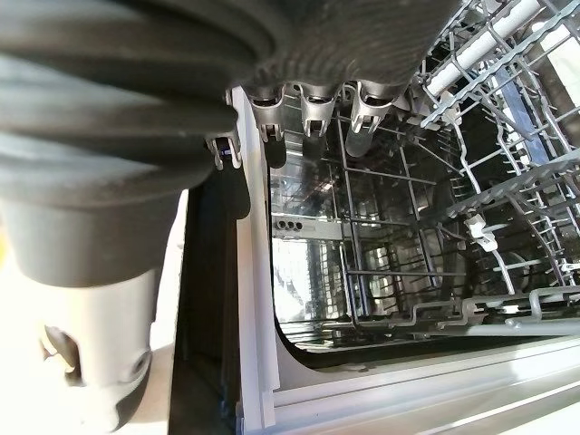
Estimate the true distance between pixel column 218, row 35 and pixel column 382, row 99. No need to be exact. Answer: approx. 10 centimetres
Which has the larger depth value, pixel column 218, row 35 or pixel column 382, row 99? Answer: pixel column 382, row 99
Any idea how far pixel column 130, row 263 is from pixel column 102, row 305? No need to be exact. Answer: approx. 1 centimetre
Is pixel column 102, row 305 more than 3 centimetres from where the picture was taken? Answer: yes
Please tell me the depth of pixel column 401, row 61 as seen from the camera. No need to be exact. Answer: approx. 7 centimetres
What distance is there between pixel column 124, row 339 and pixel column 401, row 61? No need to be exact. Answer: approx. 9 centimetres
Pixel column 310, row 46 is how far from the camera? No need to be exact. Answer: approx. 6 centimetres
